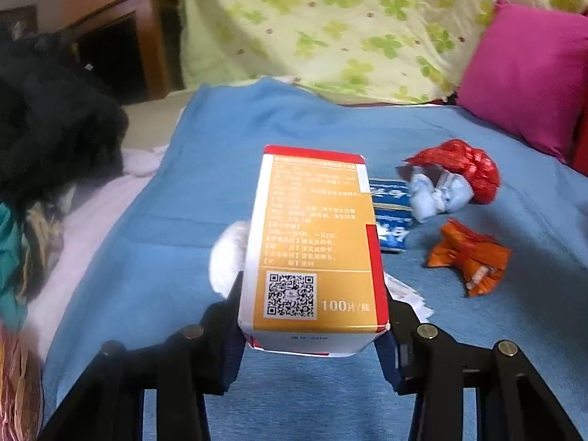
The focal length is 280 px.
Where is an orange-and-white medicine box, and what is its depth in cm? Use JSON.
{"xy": [314, 254], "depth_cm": 9.5}
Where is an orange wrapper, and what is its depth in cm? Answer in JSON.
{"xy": [467, 255], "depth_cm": 21.0}
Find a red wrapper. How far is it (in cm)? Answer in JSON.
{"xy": [467, 165], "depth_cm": 28.4}
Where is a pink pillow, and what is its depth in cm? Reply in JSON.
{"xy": [531, 78], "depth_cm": 38.6}
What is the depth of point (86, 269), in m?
0.263
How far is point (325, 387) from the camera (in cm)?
15.5
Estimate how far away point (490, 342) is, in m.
0.159
